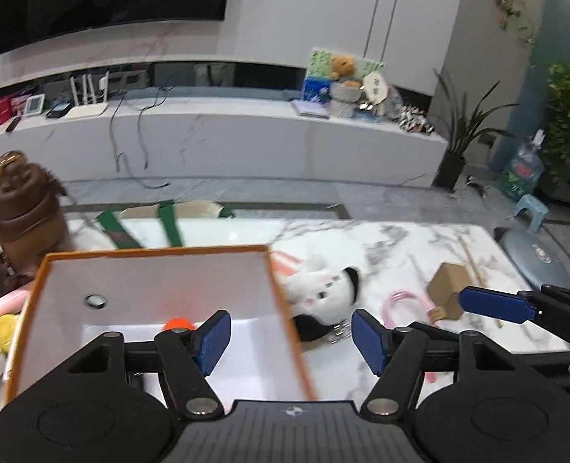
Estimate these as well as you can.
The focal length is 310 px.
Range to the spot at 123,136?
Roughly 114.9 cm
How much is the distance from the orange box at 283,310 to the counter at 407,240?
Roughly 37.0 cm
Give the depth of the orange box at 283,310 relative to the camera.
Roughly 22.8 cm
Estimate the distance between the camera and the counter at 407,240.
Roughly 52.1 cm
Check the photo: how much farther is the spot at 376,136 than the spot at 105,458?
Roughly 134.8 cm
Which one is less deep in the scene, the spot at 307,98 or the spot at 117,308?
The spot at 117,308
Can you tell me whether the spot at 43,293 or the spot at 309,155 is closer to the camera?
The spot at 43,293
